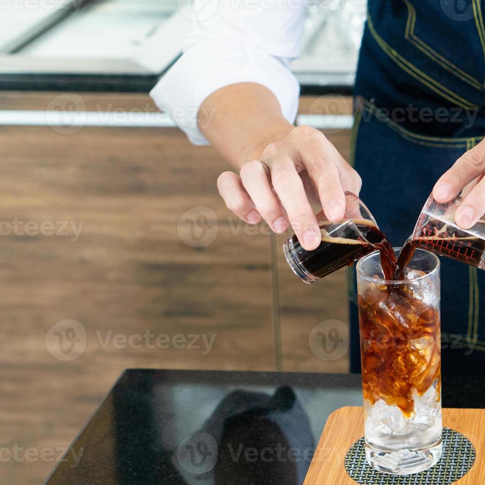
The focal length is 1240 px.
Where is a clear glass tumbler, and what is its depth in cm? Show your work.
Pixel: (402, 363)
Opposite edges: (397, 248), (404, 472)
Size in pixels = √((404 − 397)² + (472 − 248)²) = 224 px
True size ≈ 15.0 cm
Depth = focal length × true size / size in pixels = 1240 × 15.0 / 224 = 83.0 cm
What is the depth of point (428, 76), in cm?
108.5
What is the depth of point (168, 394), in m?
0.946
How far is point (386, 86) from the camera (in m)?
1.120
